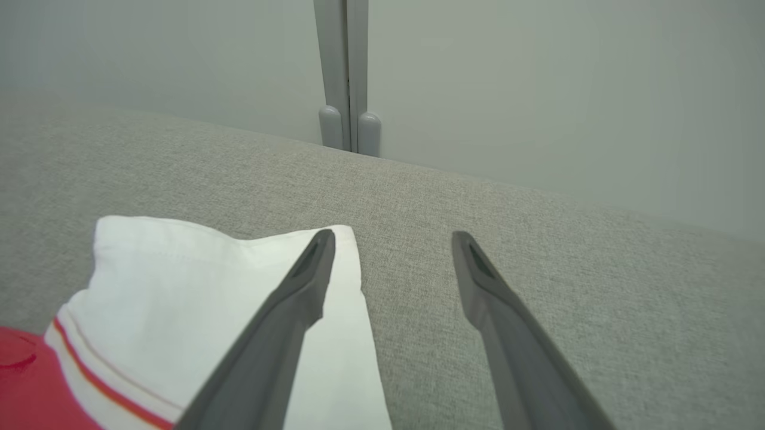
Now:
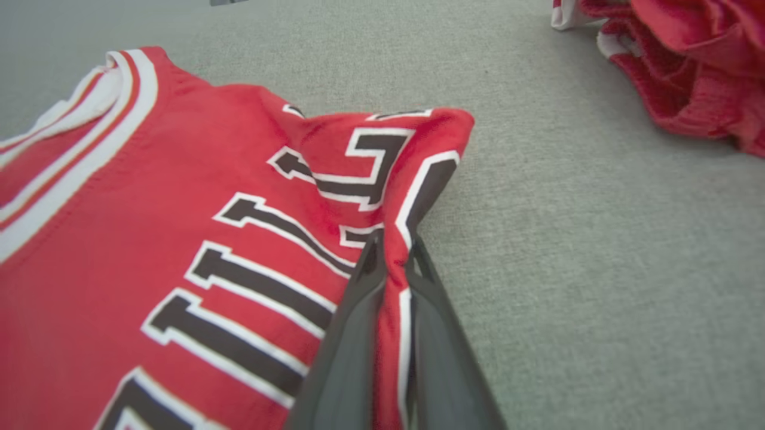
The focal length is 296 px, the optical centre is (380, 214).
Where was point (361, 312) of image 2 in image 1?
moved
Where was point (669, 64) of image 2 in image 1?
out of view
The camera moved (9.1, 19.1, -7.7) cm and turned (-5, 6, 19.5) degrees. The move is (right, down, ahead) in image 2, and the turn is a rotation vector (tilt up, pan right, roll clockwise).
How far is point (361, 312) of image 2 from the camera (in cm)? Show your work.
In image 1: it moved, so can't triangulate
Estimated depth ≈ 6.9 cm
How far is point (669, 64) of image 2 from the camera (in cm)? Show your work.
In image 1: out of view, so can't triangulate
Estimated depth ≈ 14.2 cm
